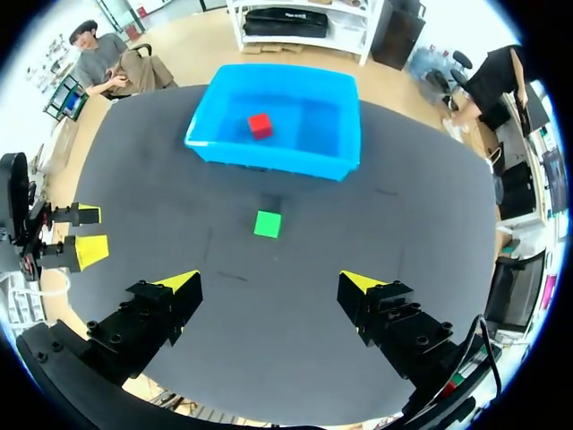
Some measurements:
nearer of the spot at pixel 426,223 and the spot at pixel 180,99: spot at pixel 426,223
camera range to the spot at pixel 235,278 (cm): 26
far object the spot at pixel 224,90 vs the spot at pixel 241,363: spot at pixel 224,90
